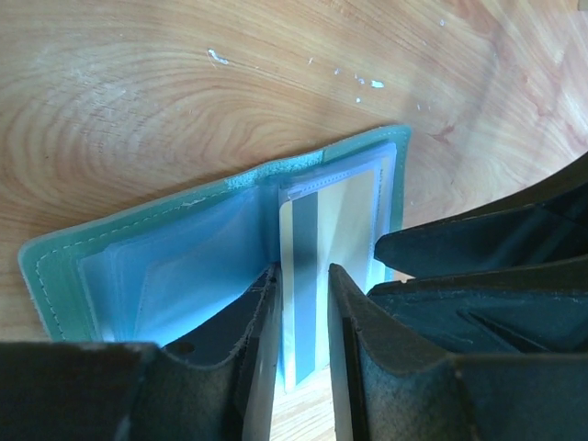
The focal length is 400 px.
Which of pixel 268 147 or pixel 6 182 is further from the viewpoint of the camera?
pixel 268 147

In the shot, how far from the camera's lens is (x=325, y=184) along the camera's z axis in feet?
0.51

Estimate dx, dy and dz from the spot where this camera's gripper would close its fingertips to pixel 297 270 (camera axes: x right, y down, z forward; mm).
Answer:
(-2, 1, 8)

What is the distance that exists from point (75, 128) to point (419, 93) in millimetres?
155

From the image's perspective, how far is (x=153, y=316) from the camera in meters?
0.13

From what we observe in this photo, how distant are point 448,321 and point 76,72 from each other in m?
0.14

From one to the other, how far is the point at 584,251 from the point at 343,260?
0.340 ft

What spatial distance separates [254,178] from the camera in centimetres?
13.9

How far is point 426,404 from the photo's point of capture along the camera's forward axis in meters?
0.03

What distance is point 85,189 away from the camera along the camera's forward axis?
0.10m

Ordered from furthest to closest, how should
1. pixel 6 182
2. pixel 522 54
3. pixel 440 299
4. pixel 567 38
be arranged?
pixel 567 38
pixel 522 54
pixel 440 299
pixel 6 182

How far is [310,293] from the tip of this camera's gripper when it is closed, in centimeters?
2.2

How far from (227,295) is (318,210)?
0.05 m

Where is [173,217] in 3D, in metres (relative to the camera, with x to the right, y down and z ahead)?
(-0.037, -0.001, 0.122)

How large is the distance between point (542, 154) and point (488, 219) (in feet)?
0.84

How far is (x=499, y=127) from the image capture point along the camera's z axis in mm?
274

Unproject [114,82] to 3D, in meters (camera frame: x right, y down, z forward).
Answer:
(-0.045, -0.035, 0.101)

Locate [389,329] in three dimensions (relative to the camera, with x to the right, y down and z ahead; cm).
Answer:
(2.1, 2.4, 8.6)

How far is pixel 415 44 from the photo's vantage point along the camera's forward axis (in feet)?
0.59

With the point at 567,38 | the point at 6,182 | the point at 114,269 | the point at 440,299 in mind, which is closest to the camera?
the point at 6,182

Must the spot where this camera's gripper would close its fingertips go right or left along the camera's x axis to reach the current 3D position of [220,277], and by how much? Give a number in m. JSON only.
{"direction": "left", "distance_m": 0.030}

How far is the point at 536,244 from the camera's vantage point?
0.17 meters

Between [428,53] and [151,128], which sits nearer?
[151,128]

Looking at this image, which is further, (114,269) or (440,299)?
(440,299)

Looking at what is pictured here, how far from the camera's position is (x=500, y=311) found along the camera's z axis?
5.19 inches

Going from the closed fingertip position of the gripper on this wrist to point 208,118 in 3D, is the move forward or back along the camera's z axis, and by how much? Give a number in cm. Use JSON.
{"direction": "back", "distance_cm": 2.8}

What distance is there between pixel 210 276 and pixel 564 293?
4.41 inches
